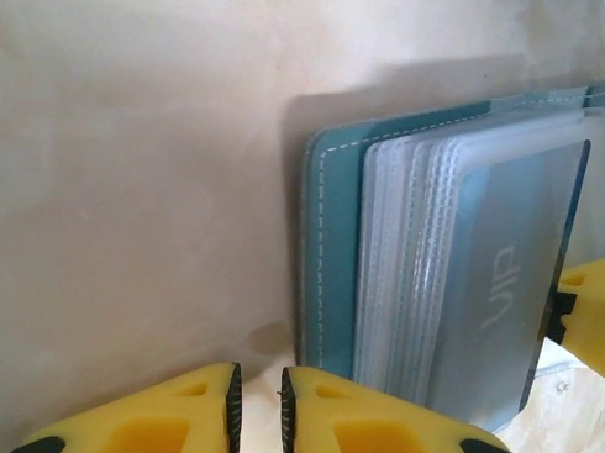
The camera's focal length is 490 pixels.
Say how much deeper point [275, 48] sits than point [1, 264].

2.1 centimetres.

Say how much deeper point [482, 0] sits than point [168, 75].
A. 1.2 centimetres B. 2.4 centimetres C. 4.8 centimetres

C

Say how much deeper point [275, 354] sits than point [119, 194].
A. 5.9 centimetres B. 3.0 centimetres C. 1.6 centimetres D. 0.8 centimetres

B

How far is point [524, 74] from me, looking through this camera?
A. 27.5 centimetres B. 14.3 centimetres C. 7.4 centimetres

B

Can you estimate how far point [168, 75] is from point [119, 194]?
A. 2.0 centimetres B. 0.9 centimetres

A

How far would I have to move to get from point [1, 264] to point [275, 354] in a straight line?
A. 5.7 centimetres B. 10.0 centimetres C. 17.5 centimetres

A

